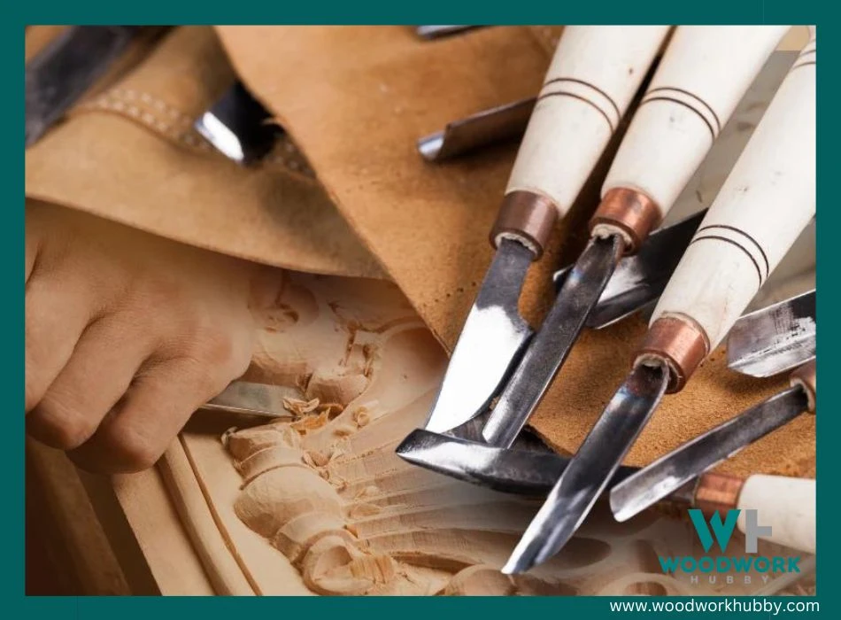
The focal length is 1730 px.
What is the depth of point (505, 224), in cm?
59.6
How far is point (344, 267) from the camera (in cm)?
65.3
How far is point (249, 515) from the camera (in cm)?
56.3
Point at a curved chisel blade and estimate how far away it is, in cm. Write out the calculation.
Pixel: (488, 462)
Endpoints: (397, 448), (635, 471)
Size in the image = √((635 − 397)² + (471 − 448)²) = 239 px
Physical size ≈ 7.5 cm
Depth = focal length × physical size ÷ size in the image = 1730 × 7.5 ÷ 239 = 54.3 cm
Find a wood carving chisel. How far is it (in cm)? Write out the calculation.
Pixel: (698, 295)
Endpoints: (526, 569), (813, 29)
Size in the image = √((813 − 526)² + (569 − 29)²) = 612 px
Physical size ≈ 19.9 cm
Depth = focal length × physical size ÷ size in the image = 1730 × 19.9 ÷ 612 = 56.3 cm
